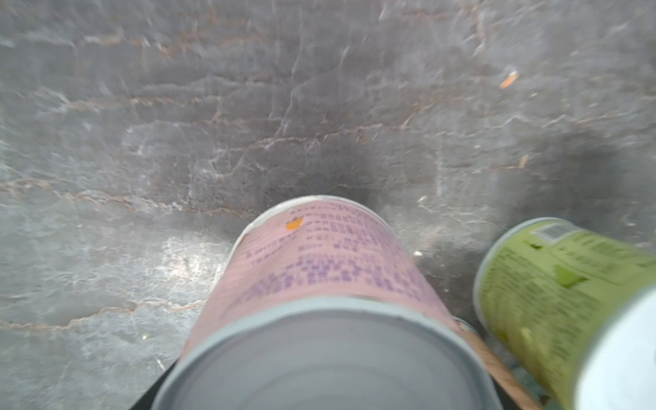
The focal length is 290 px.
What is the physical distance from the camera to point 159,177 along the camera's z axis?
0.403 ft

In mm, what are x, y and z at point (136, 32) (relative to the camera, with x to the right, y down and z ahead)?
(-74, -62, 108)

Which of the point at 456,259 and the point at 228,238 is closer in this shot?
the point at 228,238

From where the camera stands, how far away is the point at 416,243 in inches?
5.92

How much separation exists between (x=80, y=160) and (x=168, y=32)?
6.1 cm

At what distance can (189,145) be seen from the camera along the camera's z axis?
121 mm

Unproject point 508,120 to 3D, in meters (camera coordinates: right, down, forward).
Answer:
(0.089, -0.039, 0.141)

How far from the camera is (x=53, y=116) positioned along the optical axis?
111 mm

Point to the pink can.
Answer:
(323, 270)

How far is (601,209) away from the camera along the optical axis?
0.163 metres

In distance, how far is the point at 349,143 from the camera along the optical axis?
132 millimetres

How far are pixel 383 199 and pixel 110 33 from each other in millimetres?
129

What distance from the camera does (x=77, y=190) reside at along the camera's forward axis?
0.119 meters

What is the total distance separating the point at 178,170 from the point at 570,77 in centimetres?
19.0

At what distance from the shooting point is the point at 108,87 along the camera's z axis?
0.364ft

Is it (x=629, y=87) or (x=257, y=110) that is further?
(x=629, y=87)

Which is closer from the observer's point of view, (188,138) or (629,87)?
(188,138)

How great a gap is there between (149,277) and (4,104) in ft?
0.272

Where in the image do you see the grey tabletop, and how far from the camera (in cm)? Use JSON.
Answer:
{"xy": [88, 128], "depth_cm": 11.4}
